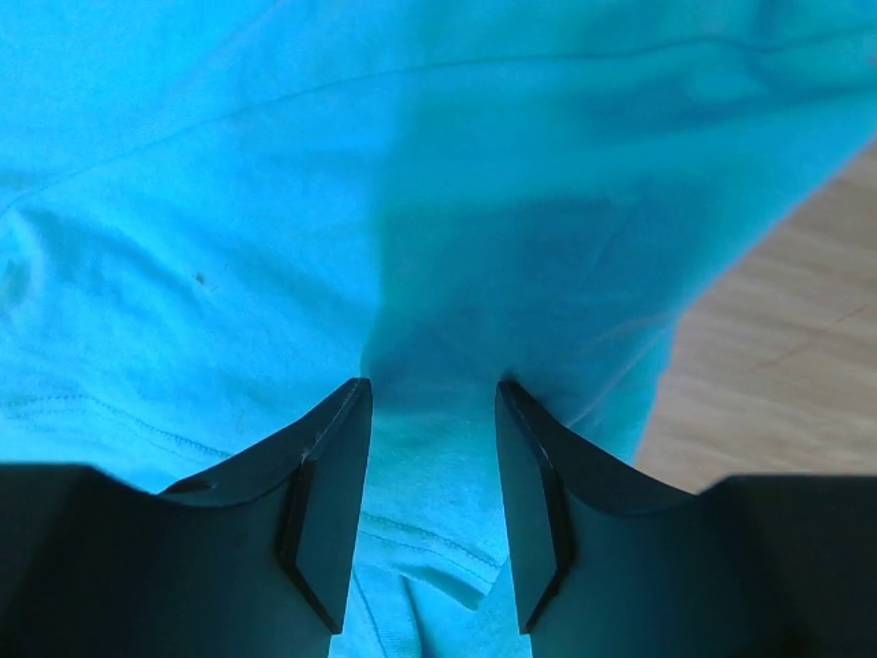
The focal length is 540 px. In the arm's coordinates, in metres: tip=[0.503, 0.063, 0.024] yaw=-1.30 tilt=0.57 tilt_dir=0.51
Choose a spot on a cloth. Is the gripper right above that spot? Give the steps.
Cloth: at (269, 202)
Spot straight below the gripper: (432, 388)
Gap right in the image ≈ -0.043 m
Gap up in the image ≈ 0.051 m
Image right, in the arm's axes = (cos(yaw), sin(yaw)) = (cos(-1.30), sin(-1.30)) = (0.267, -0.964)
Image up, in the arm's axes = (-sin(yaw), cos(yaw)) = (0.964, 0.267)
Move = gap right * image right + gap up * image up = -0.043 * (0.267, -0.964) + 0.051 * (0.964, 0.267) = (0.038, 0.055) m
New position = tip + move = (0.503, 0.063) + (0.038, 0.055) = (0.541, 0.118) m
Distance to move = sqrt(0.038^2 + 0.055^2) = 0.067 m
Lined up (within 0.02 m)? 0.067 >= 0.02, so no
